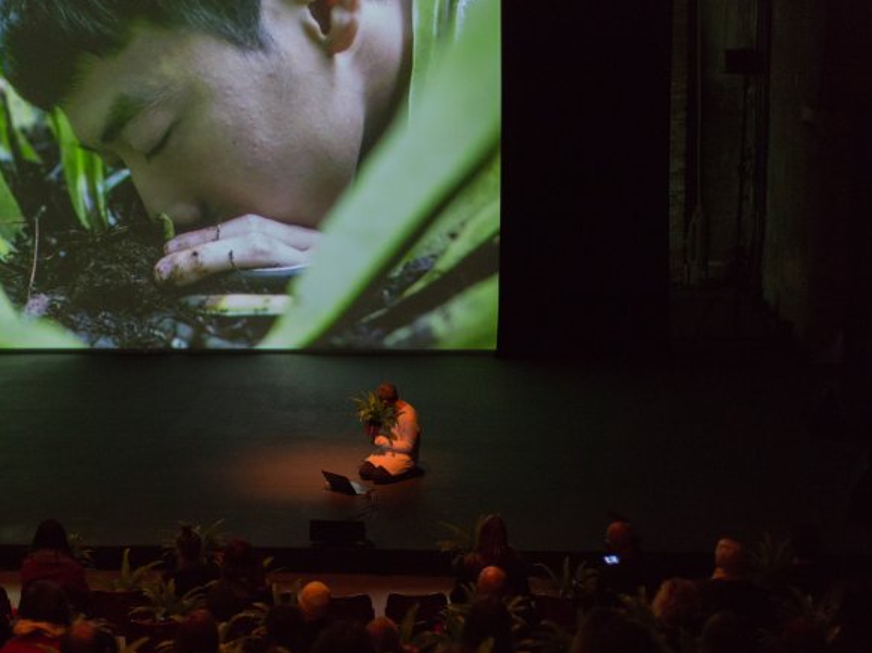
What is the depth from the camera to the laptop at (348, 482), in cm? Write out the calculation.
Opposite edges: (323, 478), (369, 491)
True span parallel to the image plane ≈ 26.3 cm
Apparent span = sqrt((369 - 323)^2 + (491 - 478)^2) = 48 px
Focal length ≈ 1660 px
Depth = focal length * true span / apparent span = 1660 * 26.3 / 48 = 909.5 cm
